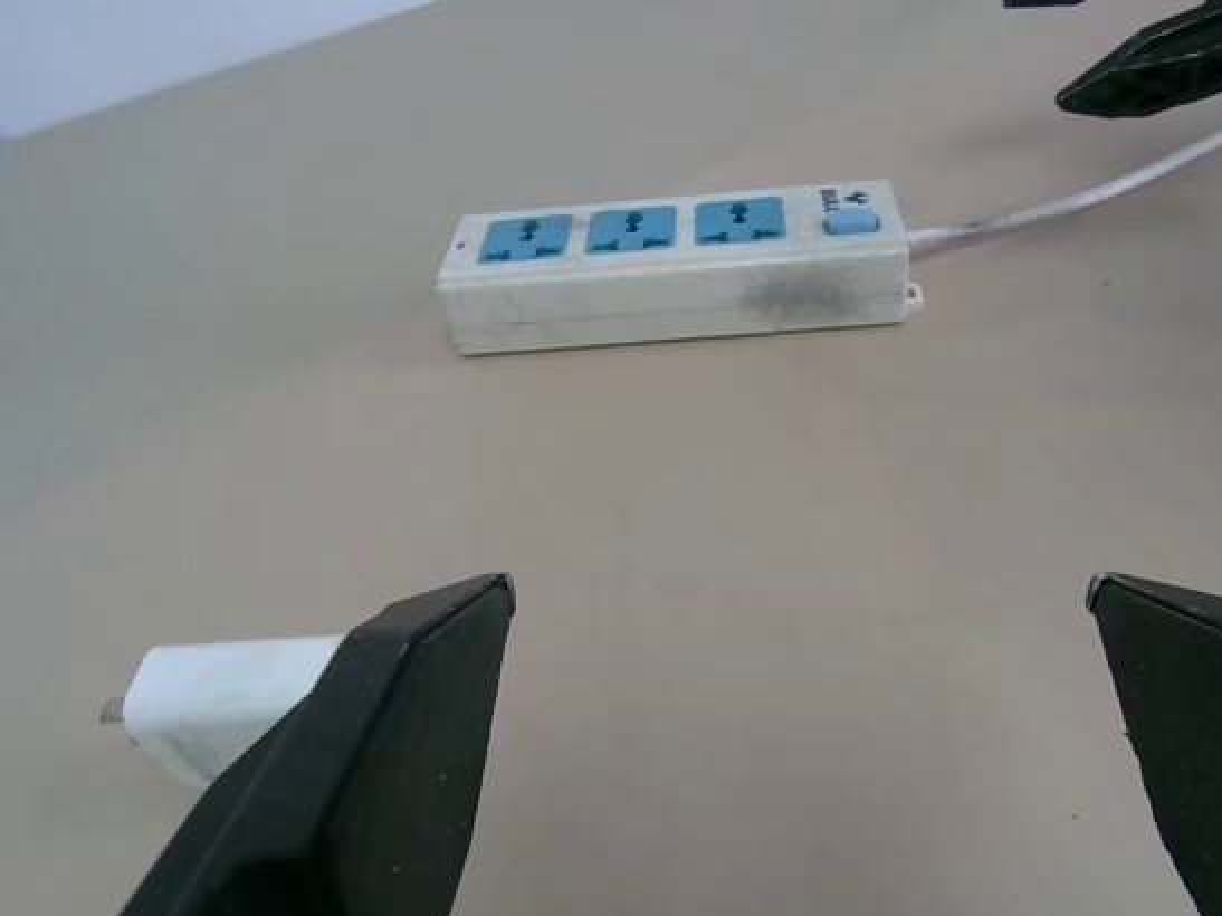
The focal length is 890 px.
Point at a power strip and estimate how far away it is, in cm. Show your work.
Location: (796, 258)
Endpoints: (438, 286), (908, 250)
Apparent size = sqrt((908 - 438)**2 + (286 - 250)**2) = 471 px
Real size ~ 16.7 cm
Depth = focal length * real size / apparent size = 890 * 16.7 / 471 = 31.6 cm
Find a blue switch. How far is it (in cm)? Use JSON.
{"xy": [845, 222], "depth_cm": 31.1}
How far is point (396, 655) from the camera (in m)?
0.072
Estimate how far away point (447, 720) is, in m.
0.079
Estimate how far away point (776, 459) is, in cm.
28.2
